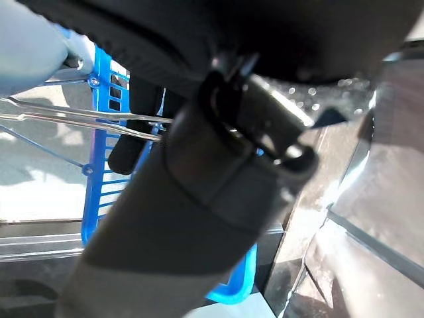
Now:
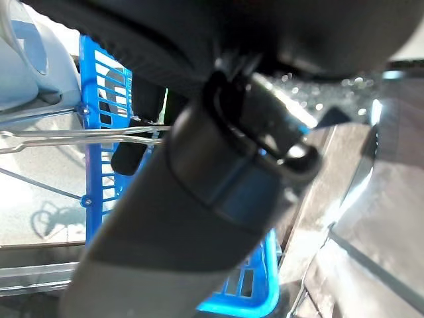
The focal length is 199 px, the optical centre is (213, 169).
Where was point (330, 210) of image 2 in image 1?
[328, 190]
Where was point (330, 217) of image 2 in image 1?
[329, 198]
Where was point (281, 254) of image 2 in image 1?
[282, 231]
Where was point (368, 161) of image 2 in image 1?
[364, 144]
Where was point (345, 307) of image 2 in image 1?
[344, 281]
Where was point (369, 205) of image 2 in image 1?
[366, 185]
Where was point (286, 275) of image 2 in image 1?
[287, 253]
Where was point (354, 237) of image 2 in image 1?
[351, 214]
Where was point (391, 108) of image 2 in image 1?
[386, 92]
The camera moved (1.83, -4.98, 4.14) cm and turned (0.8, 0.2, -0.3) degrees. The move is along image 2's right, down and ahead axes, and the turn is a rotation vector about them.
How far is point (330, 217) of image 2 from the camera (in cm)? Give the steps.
Same point in image 1: (329, 198)
Lens distortion: small
Corrected for the turn = (329, 198) rotated by (-0.8, -0.2, 0.3) degrees = (328, 201)
Shift in y = 201 - 217 = -16 px
Pixels from centre = 201 - 169 = 32 px
Depth = (focal length * move down - pixels from centre * move ahead) / shift = (199 * (-4.98) - 32 * 4.14) / (-16) = (-991.02 - 132.48) / (-16) = -1123.5 / (-16) = 70.2 cm
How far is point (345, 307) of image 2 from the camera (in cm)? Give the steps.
Same point in image 1: (344, 281)
Lens distortion: small
Corrected for the turn = (344, 281) rotated by (-0.8, -0.2, 0.3) degrees = (343, 285)
Shift in y = 285 - 307 = -22 px
Pixels from centre = 285 - 169 = 116 px
Depth = (focal length * move down - pixels from centre * move ahead) / shift = (199 * (-4.98) - 116 * 4.14) / (-22) = (-991.02 - 480.24) / (-22) = -1471.26 / (-22) = 66.9 cm
